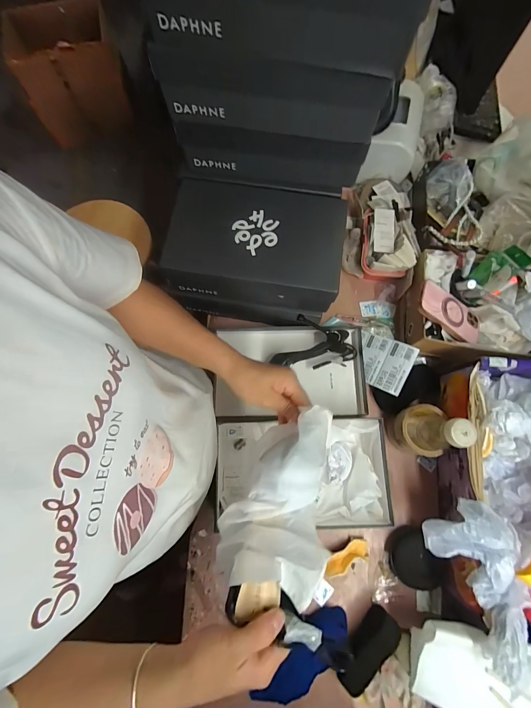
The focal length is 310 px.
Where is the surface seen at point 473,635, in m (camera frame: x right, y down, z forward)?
(0.292, 0.394, 0.437)

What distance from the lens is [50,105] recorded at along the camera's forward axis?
1.412m

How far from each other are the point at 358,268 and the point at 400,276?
91mm

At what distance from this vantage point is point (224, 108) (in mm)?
436

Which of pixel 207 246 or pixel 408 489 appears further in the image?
pixel 408 489

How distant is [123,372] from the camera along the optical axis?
0.866 ft

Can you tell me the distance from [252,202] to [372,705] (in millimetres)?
847

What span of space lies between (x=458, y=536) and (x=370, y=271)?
0.483m

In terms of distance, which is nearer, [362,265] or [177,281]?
[177,281]

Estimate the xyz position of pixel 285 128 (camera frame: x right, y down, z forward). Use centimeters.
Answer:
(2.9, -32.6, 45.1)

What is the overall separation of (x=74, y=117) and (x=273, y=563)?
79.22 inches

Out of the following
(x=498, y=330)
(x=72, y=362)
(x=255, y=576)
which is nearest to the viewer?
(x=72, y=362)

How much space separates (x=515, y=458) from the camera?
0.491m

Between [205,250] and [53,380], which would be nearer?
[53,380]

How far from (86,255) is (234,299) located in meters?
0.329

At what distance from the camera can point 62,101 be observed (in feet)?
4.673

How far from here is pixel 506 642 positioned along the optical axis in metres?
0.393

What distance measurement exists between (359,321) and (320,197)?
27.0 cm

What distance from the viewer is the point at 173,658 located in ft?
1.000

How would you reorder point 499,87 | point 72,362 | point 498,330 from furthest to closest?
point 499,87 → point 498,330 → point 72,362

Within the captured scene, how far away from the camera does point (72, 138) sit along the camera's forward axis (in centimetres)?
156.7

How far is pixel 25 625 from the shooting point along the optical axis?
0.649 ft

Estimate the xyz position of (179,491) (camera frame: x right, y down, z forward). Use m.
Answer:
(-0.094, 0.151, 0.343)
